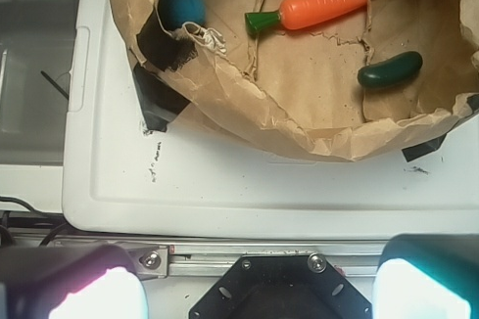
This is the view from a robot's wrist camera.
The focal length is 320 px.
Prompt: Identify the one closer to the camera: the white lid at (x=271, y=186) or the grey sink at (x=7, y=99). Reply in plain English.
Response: Of the white lid at (x=271, y=186) and the grey sink at (x=7, y=99), the lower depth value goes to the white lid.

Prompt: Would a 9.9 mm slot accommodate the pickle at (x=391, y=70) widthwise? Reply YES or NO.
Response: NO

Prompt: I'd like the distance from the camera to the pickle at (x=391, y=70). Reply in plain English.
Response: The pickle at (x=391, y=70) lies at roughly 258 mm from the camera.

